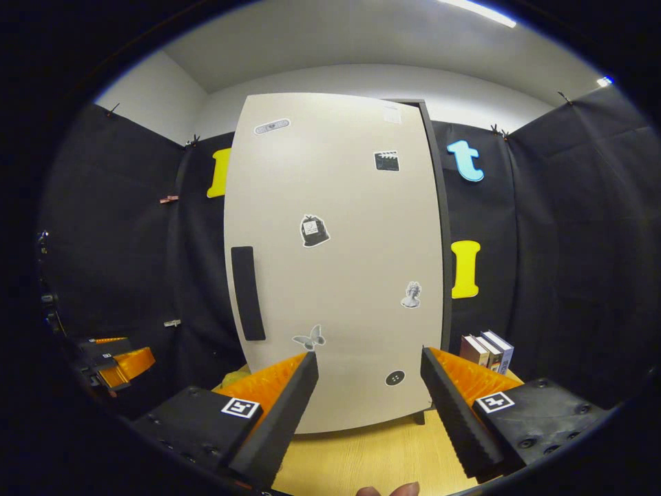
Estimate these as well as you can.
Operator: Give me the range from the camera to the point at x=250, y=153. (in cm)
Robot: 29.0 centimetres.
